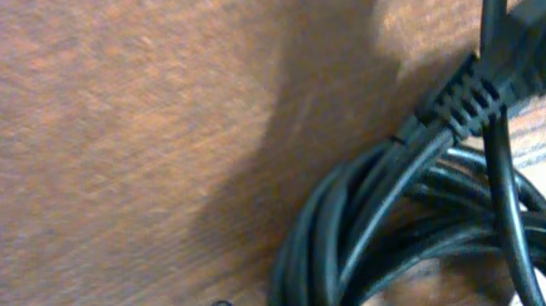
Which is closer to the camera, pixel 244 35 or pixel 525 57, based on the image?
pixel 525 57

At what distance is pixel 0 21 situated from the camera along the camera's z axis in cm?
12.7

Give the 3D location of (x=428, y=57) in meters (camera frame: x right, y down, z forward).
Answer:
(0.050, -0.031, 0.127)

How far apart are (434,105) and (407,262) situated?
42mm

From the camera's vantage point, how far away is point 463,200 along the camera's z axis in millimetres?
110

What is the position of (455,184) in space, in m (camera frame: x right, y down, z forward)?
(0.051, 0.009, 0.109)

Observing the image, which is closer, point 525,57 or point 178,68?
point 525,57

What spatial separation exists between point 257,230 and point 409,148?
0.169ft

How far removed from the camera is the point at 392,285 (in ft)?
0.388

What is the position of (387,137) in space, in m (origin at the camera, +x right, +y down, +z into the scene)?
(0.035, -0.005, 0.124)

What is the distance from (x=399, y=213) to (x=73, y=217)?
3.72 inches

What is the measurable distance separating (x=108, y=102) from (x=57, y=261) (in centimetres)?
4.7

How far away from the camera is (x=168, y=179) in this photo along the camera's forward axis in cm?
12.2

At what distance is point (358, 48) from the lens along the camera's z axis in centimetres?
12.7

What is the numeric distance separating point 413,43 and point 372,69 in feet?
0.053

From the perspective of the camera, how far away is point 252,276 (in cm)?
11.8

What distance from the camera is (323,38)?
0.128m

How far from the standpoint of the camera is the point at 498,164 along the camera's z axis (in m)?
0.087

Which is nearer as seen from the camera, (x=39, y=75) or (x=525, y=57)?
(x=525, y=57)

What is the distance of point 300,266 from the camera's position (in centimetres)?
9.3

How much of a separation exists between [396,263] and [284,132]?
0.050 m
